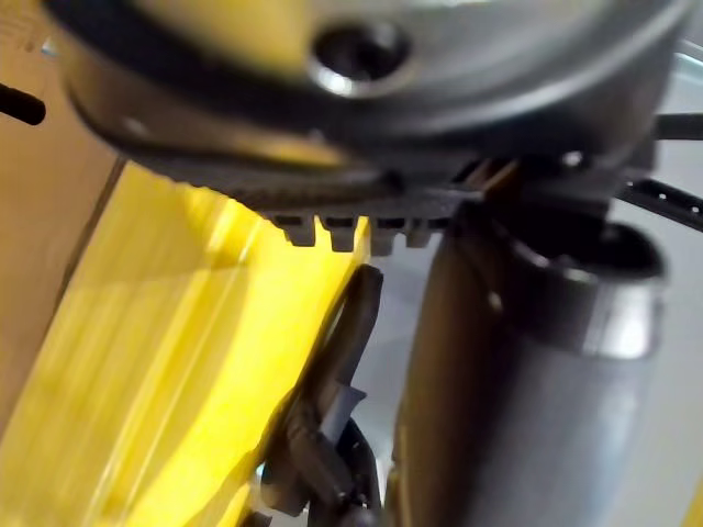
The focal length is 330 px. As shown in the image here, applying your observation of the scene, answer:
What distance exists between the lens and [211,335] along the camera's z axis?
0.473 ft

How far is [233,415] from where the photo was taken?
20.1cm

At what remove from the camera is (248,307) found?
6.43 inches

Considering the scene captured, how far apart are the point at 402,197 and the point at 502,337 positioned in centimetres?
3.1

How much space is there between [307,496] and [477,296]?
1.021ft

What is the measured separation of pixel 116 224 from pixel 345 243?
0.281 feet

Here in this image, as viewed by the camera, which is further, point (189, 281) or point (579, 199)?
point (189, 281)

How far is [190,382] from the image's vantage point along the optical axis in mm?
144

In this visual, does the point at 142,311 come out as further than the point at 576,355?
Yes

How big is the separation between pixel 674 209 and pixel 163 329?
0.748m

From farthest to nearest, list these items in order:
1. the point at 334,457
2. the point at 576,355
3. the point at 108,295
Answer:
1. the point at 334,457
2. the point at 108,295
3. the point at 576,355

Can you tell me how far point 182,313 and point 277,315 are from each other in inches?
2.88

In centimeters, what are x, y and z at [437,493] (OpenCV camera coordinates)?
(1.3, 3.9, 6.2)

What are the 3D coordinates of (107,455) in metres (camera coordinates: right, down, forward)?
(-0.103, 0.068, 0.131)

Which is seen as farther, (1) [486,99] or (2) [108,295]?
(2) [108,295]

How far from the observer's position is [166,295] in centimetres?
12.7

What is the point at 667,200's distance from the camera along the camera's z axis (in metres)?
0.554

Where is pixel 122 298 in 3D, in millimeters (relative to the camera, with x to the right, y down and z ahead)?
(-90, 6, 122)

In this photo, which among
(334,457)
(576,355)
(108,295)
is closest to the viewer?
(576,355)

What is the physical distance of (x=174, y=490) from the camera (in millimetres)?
171

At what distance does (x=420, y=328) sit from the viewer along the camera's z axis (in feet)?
0.228

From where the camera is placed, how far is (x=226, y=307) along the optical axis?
0.480 ft

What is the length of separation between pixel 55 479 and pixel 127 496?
0.029 m
